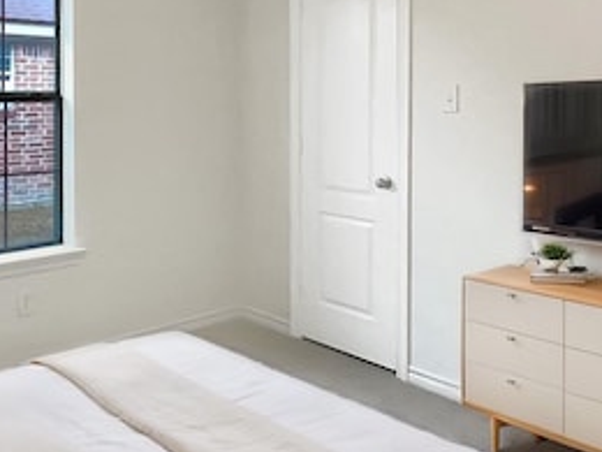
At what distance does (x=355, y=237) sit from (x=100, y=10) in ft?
6.19

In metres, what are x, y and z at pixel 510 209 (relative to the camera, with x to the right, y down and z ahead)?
(0.93, -0.07, 3.77)

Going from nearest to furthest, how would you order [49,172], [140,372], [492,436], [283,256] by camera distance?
[140,372] → [492,436] → [49,172] → [283,256]

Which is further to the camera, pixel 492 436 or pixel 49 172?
pixel 49 172

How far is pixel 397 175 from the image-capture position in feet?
13.8

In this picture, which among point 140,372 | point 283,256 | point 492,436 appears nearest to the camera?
point 140,372

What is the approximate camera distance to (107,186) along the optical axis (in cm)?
422

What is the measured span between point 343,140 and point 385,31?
2.06 feet

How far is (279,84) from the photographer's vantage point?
477 cm

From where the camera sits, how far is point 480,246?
390 cm

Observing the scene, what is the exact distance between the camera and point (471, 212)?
392 centimetres

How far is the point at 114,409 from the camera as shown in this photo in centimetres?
219

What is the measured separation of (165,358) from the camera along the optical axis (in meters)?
2.64

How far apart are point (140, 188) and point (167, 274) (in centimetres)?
57

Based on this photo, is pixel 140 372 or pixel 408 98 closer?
pixel 140 372

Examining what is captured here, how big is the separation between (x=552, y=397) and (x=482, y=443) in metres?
0.45

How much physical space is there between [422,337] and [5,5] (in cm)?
276

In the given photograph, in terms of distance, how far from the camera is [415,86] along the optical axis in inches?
161

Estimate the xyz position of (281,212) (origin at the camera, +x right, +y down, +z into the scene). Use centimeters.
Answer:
(-14, -8, 484)

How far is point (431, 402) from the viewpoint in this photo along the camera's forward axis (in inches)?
156

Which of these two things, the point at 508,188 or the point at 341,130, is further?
the point at 341,130

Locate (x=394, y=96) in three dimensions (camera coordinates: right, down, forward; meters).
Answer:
(0.46, -0.67, 4.18)

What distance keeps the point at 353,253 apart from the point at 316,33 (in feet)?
4.17
